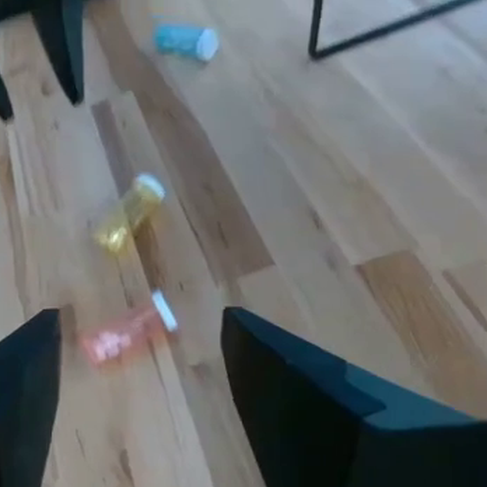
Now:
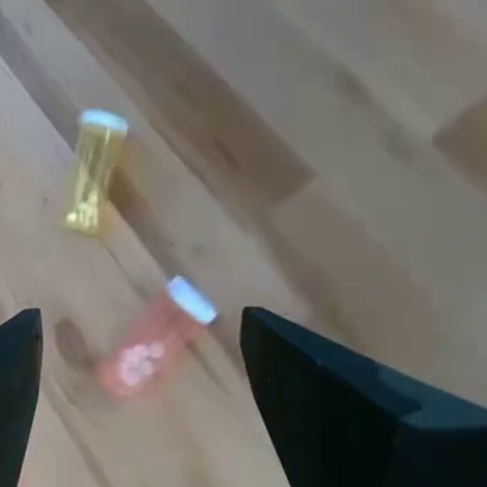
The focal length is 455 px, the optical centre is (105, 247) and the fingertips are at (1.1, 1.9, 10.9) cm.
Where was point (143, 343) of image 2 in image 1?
[118, 334]
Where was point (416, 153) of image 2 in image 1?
[343, 272]
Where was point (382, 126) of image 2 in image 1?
[325, 250]
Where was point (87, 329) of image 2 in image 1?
[82, 315]
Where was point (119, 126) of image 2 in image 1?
[158, 190]
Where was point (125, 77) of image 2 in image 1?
[173, 168]
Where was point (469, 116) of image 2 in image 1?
[382, 261]
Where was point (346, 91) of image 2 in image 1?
[310, 222]
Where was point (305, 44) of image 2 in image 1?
[294, 187]
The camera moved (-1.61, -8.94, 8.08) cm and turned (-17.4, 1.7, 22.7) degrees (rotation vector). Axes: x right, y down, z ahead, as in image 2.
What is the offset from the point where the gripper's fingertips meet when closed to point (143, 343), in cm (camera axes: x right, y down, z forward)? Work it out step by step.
Same point in image 1: (118, 334)
Lens distortion: small
With the camera's turn undone = (118, 334) rotated by (17.4, -1.7, -22.7) degrees = (110, 189)
Disparity in y = 189 - 343 = -154 px
Pixels from centre = 189 - 247 = -58 px
Depth = (focal length * move down - pixels from centre * move ahead) / disparity = (455 * (-8.94) - (-58) * 8.08) / (-154) = (-4067.7 - (-468.64)) / (-154) = -3599.06 / (-154) = 23.4 cm
Right of the camera = (x - centre x) * depth / focal length = (143 - 105) * 23.4 / 455 = 2.0 cm
Down from the camera = (y - centre y) * depth / focal length = (343 - 247) * 23.4 / 455 = 4.9 cm
Offset = (right, down, depth) - fingertips = (2.0, 4.9, 23.4) - (1.1, 1.9, 10.9) = (0.9, 3.0, 12.5) cm
Between the fingers? no
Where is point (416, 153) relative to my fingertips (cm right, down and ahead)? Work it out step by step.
Same point in image 1: (343, 272)
Lens distortion: small
With the camera's turn undone = (343, 272) rotated by (17.4, -1.7, -22.7) degrees = (303, 38)
Disparity in y = 38 - 153 = -115 px
Pixels from centre = 38 - 247 = -209 px
Depth = (focal length * move down - pixels from centre * move ahead) / disparity = (455 * (-8.94) - (-209) * 8.08) / (-115) = (-4067.7 - (-1688.72)) / (-115) = -2378.98 / (-115) = 20.7 cm
Right of the camera ~ 14.3 cm
Down from the camera ~ -4.3 cm
Offset = (right, down, depth) - fingertips = (14.3, -4.3, 20.7) - (1.1, 1.9, 10.9) = (13.2, -6.2, 9.8) cm
Between the fingers? no
